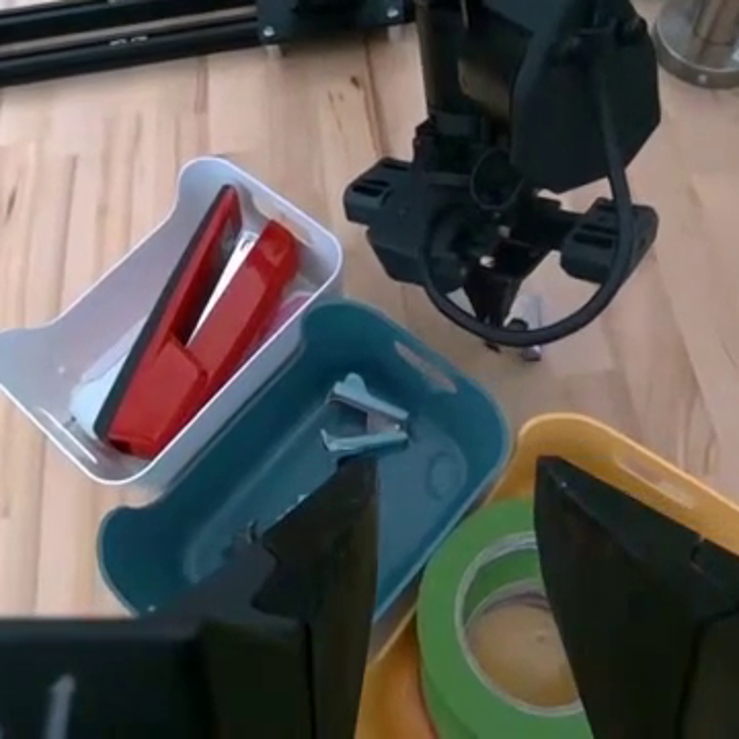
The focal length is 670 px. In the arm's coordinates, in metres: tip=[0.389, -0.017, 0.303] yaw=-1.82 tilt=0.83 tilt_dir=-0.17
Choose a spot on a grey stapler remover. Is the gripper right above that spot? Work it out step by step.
Grey stapler remover: pixel (364, 419)
Going straight down, the gripper lands at: (466, 639)
Gap right in the image ~ -0.059 m
Gap up in the image ~ 0.140 m
Image right, in the arm's axes = (cos(yaw), sin(yaw)) = (cos(-1.82), sin(-1.82)) = (-0.247, -0.969)
Image up, in the arm's axes = (-sin(yaw), cos(yaw)) = (0.969, -0.247)
Move = gap right * image right + gap up * image up = -0.059 * (-0.247, -0.969) + 0.140 * (0.969, -0.247) = (0.150, 0.023) m
New position = tip + move = (0.389, -0.017) + (0.150, 0.023) = (0.539, 0.006) m
Distance to move = sqrt(0.150**2 + 0.023**2) = 0.152 m
Lined up (within 0.02 m)? 0.152 >= 0.02, so no
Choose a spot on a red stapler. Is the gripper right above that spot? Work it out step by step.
Red stapler: pixel (193, 315)
Going straight down, the gripper lands at: (466, 639)
Gap right in the image ~ -0.156 m
Gap up in the image ~ 0.185 m
Image right, in the arm's axes = (cos(yaw), sin(yaw)) = (cos(-1.82), sin(-1.82)) = (-0.247, -0.969)
Image up, in the arm's axes = (-sin(yaw), cos(yaw)) = (0.969, -0.247)
Move = gap right * image right + gap up * image up = -0.156 * (-0.247, -0.969) + 0.185 * (0.969, -0.247) = (0.218, 0.105) m
New position = tip + move = (0.389, -0.017) + (0.218, 0.105) = (0.607, 0.088) m
Distance to move = sqrt(0.218**2 + 0.105**2) = 0.242 m
Lined up (within 0.02 m)? 0.242 >= 0.02, so no
